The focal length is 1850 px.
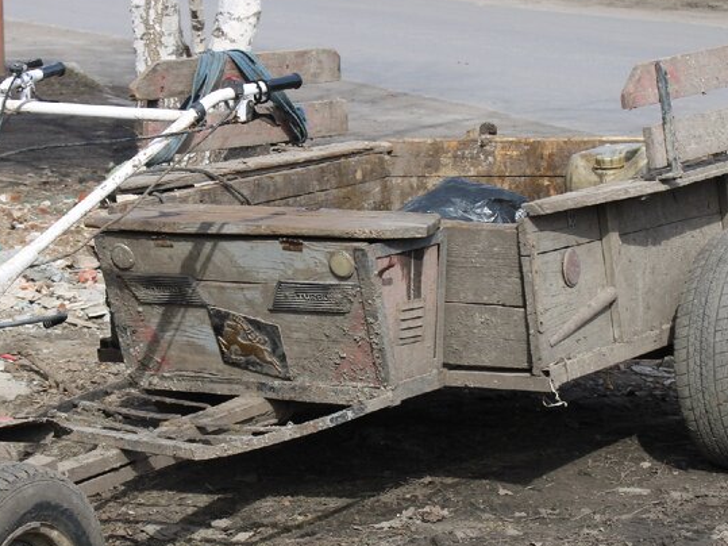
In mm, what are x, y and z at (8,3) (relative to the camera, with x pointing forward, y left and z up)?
(26009, 5005, 3802)

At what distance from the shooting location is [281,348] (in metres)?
5.82

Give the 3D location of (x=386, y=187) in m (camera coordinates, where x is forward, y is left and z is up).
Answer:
(7.59, -0.09, 0.35)

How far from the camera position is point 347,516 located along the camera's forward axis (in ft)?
20.5

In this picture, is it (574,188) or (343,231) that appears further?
(574,188)

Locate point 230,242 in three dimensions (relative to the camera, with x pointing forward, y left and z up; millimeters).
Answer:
(5763, 416, 95)

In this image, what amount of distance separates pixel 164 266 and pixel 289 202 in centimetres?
114

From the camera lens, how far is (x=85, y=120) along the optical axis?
47.7ft

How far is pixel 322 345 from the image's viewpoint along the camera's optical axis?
5.73 m

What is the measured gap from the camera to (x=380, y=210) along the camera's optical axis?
297 inches

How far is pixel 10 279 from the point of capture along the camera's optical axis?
488 cm

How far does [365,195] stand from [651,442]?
151 centimetres

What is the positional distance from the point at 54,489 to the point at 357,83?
12.7m

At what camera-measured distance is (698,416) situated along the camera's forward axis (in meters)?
6.32

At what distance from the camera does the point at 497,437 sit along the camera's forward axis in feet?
23.4

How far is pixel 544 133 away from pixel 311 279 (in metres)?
8.26

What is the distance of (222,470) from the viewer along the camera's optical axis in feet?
22.4

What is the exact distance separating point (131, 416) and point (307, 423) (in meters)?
0.74

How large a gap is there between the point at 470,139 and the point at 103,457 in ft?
9.43

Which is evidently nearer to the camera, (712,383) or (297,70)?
(712,383)
